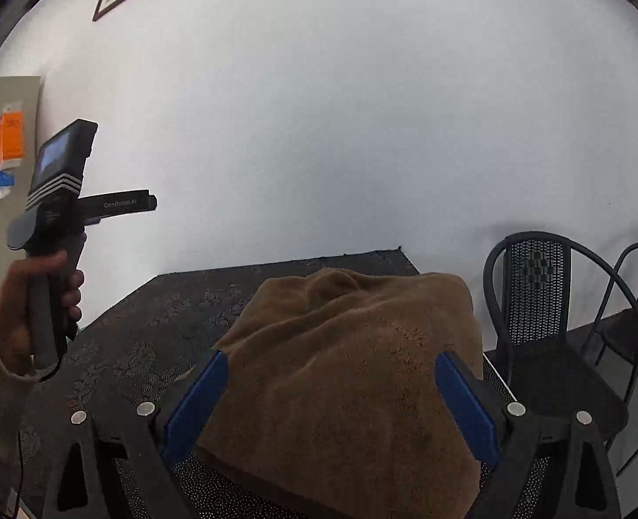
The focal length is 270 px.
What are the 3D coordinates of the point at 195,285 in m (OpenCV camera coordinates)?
(-0.349, 0.072, 0.715)

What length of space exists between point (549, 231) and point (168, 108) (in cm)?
144.1

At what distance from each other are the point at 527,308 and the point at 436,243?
0.429m

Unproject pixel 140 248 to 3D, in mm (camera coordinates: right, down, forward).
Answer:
(-633, -45, 815)

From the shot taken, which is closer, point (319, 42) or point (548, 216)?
point (319, 42)

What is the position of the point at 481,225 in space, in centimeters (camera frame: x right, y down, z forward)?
(54.1, -11.9, 79.3)

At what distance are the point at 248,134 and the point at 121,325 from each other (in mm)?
611

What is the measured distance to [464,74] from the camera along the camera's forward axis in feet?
2.035

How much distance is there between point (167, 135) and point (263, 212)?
0.418m

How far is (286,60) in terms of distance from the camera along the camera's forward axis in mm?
634

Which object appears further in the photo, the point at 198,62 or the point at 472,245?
the point at 472,245

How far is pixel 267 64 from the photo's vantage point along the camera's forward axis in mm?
640

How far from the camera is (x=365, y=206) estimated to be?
77.8cm

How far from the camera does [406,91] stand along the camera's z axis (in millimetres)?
658

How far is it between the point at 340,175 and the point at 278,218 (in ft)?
0.721

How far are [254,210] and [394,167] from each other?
427mm

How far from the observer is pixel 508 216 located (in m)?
0.779

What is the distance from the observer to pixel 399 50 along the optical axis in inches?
23.80

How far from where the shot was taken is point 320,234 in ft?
2.644

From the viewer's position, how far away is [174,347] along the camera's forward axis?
427mm
